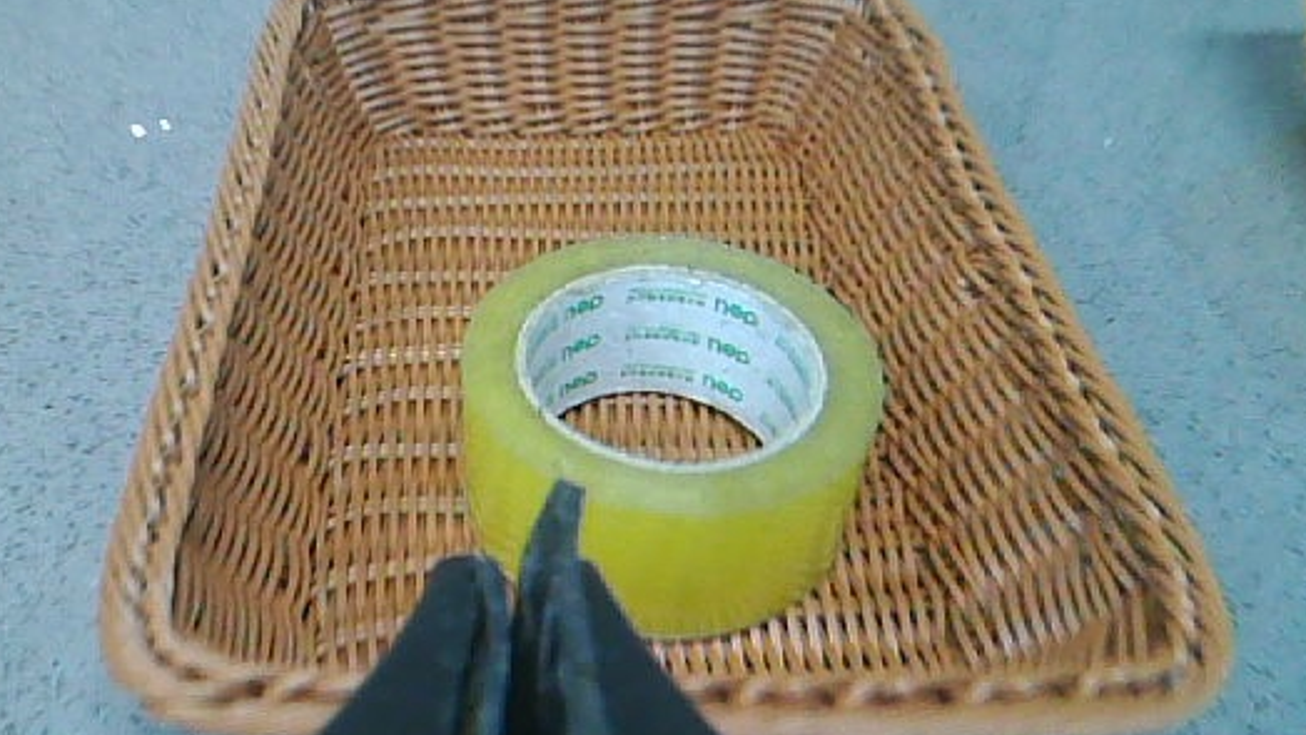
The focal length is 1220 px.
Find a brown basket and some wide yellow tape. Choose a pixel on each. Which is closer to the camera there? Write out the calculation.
Brown basket: at (452, 123), depth ≈ 49.7 cm
Wide yellow tape: at (711, 546), depth ≈ 28.3 cm
Depths: 28.3 < 49.7
Answer: wide yellow tape
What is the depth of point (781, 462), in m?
0.289
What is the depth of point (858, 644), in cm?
31.4
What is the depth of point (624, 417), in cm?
37.5
